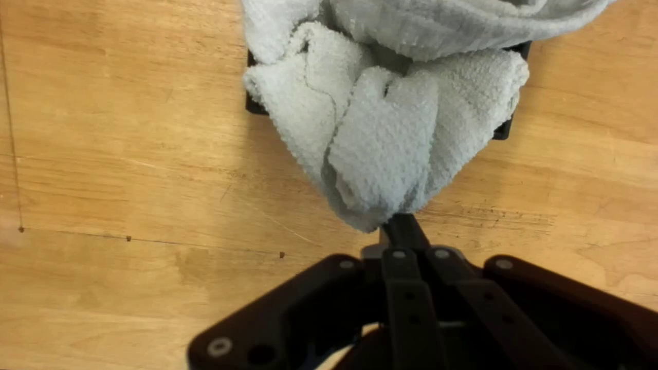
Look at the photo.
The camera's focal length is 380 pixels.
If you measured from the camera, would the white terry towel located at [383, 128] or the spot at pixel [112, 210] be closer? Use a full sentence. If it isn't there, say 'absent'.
Looking at the white terry towel located at [383, 128] and the spot at pixel [112, 210], what sits nearer the lens is the white terry towel located at [383, 128].

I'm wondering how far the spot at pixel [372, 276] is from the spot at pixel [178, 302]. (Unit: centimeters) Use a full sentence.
Between the spot at pixel [178, 302] and the spot at pixel [372, 276], the distance is 29.0 centimeters.

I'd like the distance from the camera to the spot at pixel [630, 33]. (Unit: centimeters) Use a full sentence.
The distance from the camera to the spot at pixel [630, 33] comes out to 31.6 centimeters.

